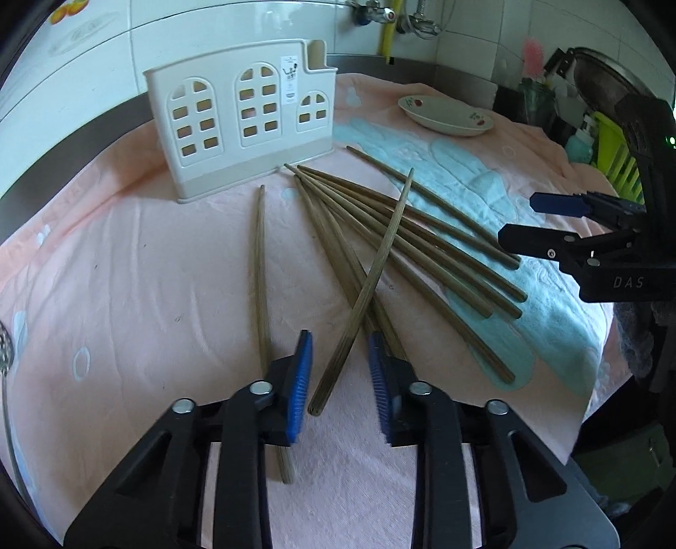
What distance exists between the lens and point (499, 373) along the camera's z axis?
129mm

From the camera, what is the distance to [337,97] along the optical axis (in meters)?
0.38

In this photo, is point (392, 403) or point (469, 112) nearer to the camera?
point (392, 403)

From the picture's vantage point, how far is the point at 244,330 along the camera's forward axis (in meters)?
0.14

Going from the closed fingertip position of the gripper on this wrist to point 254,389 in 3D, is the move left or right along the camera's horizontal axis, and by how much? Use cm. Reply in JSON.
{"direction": "left", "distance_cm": 2.7}

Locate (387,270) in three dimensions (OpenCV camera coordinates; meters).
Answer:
(0.032, -0.002, 0.177)

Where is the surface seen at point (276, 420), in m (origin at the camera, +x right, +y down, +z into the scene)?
(-0.019, 0.044, 0.067)

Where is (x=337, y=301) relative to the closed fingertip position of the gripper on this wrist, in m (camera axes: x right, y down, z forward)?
(-0.001, -0.018, 0.029)

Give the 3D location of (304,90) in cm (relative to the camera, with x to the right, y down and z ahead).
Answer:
(-3.6, -18.2, 21.0)

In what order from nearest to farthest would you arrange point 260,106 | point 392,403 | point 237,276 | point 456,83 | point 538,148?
point 392,403, point 237,276, point 260,106, point 538,148, point 456,83

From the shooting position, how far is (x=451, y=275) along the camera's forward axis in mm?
172

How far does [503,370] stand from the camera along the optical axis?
0.420ft

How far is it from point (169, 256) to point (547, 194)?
324 mm

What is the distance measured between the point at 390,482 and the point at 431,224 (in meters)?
0.19

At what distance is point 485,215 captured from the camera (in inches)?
8.96

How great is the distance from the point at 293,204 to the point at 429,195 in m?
0.13

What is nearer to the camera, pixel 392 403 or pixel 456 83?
pixel 392 403

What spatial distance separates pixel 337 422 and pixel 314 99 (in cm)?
28.0

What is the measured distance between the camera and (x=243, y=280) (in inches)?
6.49

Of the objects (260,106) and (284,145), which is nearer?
(260,106)

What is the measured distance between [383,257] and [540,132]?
1.634 feet

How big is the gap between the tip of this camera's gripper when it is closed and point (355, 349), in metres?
0.01

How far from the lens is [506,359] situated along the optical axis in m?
0.14

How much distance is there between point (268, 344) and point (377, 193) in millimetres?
160

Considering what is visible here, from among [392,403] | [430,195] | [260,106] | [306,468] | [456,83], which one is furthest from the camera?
[456,83]

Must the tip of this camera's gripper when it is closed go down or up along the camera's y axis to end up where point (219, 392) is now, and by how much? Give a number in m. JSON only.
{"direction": "down", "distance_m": 0.029}

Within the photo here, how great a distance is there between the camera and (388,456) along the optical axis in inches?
4.02
